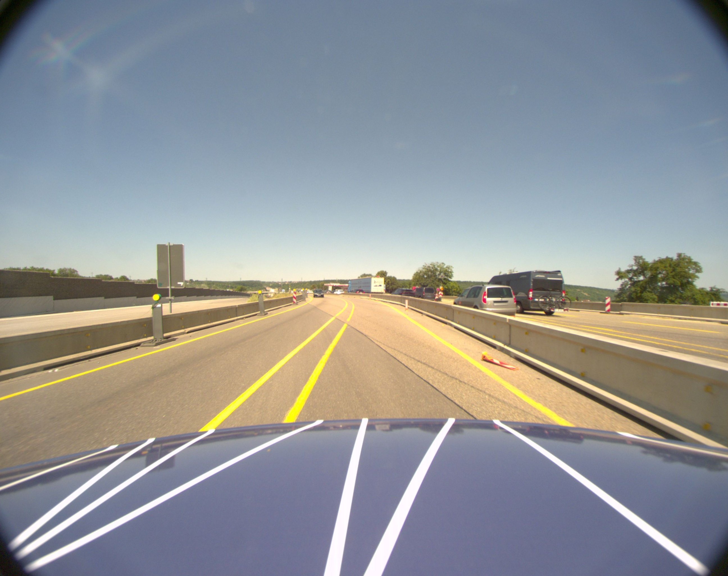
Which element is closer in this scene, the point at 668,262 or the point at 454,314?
the point at 454,314

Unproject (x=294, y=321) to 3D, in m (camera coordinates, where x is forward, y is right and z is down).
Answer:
(12.75, -3.53, 1.50)

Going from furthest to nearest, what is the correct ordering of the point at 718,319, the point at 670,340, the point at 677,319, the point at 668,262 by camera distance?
1. the point at 668,262
2. the point at 677,319
3. the point at 718,319
4. the point at 670,340

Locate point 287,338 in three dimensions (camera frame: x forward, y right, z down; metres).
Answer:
(8.45, -2.58, 1.57)

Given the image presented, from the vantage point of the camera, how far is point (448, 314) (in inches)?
391

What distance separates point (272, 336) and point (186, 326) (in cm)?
330

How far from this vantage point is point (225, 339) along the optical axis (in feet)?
28.5

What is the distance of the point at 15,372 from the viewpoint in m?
4.85

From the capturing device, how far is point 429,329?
31.8 ft

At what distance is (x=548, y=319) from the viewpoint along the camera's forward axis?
42.4ft

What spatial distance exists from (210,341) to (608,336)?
12879 mm

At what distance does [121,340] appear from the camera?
6903 millimetres

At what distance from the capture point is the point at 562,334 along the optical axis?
28.2 feet

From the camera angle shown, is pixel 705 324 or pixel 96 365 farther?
pixel 705 324

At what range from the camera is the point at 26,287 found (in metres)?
29.7

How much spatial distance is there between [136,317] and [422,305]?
2600 centimetres

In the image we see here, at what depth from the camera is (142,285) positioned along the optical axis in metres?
54.6

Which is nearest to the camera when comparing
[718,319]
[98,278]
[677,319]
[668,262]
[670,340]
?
[670,340]

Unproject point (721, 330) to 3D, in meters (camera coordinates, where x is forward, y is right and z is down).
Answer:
(10.62, 14.81, 1.65)

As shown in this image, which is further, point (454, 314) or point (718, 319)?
point (718, 319)

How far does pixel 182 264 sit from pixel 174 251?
2.28 ft

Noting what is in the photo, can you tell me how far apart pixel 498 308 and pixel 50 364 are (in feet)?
43.6

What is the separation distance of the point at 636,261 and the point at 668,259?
3884mm
